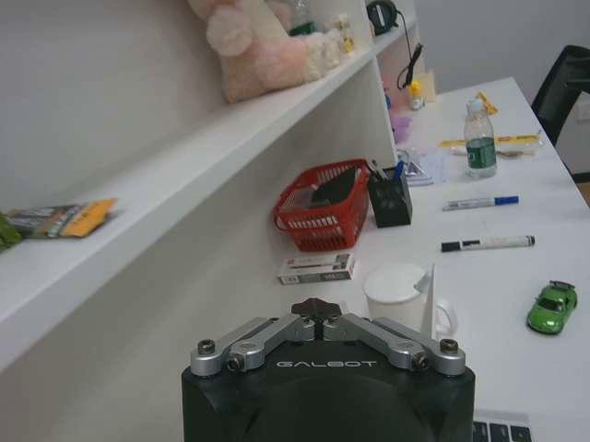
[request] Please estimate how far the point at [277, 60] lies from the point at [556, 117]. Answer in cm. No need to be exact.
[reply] About 105 cm, straight-line.
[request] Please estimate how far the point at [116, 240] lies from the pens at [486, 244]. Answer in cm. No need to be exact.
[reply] About 60 cm, straight-line.
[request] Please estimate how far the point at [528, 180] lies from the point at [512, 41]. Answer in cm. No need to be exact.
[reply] About 140 cm, straight-line.
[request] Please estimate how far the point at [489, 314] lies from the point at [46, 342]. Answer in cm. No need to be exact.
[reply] About 54 cm, straight-line.
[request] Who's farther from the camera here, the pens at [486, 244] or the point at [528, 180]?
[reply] It's the point at [528, 180].
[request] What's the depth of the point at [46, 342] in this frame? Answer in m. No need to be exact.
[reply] About 0.38 m from the camera.
